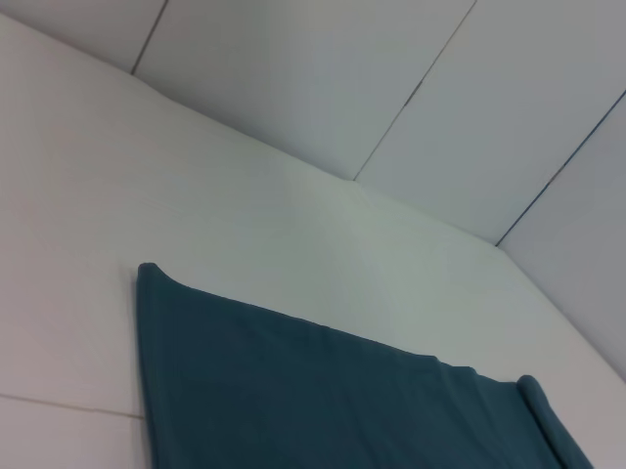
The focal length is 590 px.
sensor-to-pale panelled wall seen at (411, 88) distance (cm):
92.7
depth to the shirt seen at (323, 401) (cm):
44.9
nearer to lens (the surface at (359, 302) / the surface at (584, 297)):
surface at (359, 302)
